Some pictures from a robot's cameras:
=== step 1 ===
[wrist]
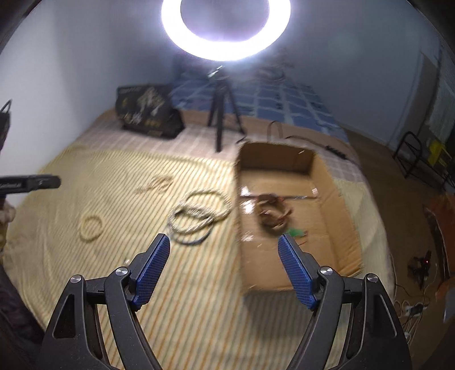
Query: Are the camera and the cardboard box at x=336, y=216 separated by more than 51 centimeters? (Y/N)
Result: N.
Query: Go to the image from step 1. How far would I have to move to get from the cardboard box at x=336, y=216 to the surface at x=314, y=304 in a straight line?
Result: Approximately 24.0 centimeters.
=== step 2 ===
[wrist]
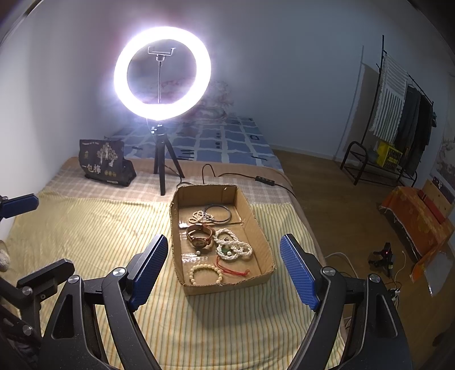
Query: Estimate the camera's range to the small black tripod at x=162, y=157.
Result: Approximately 48.1 centimeters.
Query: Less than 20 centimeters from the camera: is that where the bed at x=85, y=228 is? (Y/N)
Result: N.
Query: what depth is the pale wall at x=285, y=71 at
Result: Approximately 132.9 centimeters.
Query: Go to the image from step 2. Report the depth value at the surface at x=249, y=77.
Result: Approximately 139.2 centimeters.
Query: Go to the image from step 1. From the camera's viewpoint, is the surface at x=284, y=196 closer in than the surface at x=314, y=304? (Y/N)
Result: N.
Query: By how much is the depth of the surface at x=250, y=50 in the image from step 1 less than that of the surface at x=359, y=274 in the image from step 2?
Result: 35.2 centimeters.
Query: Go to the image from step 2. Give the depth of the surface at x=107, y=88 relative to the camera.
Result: Approximately 74.5 centimeters.
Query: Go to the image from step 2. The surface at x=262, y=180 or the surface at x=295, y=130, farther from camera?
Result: The surface at x=295, y=130.
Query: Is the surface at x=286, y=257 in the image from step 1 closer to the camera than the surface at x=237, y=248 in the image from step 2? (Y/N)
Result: Y.
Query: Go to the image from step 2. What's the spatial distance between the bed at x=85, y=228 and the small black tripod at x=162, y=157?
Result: Approximately 29.8 centimeters.
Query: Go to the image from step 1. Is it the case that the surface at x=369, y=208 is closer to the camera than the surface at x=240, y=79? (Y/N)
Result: Y.
